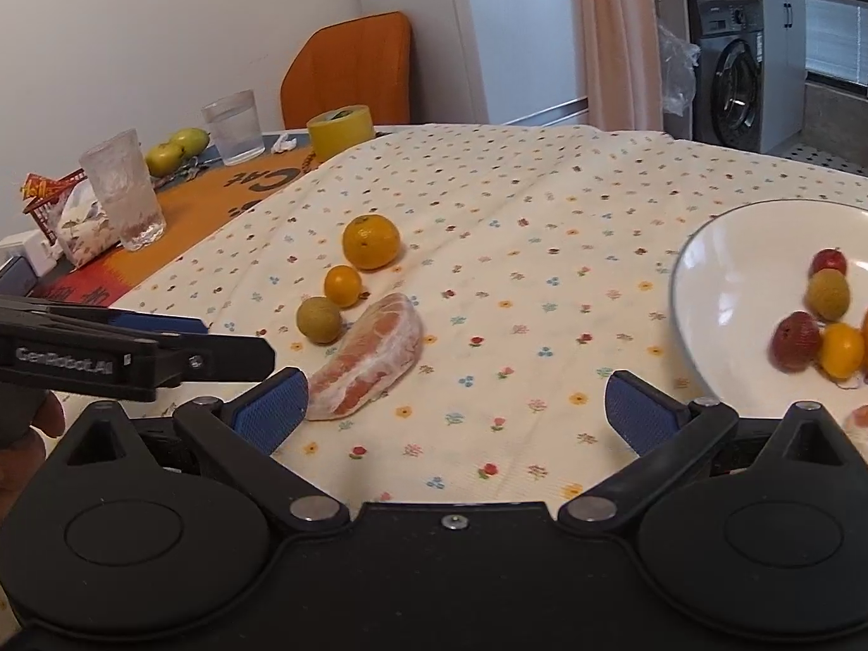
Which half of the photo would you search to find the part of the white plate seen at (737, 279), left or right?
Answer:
right
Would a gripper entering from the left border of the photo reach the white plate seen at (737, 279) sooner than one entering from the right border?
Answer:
no
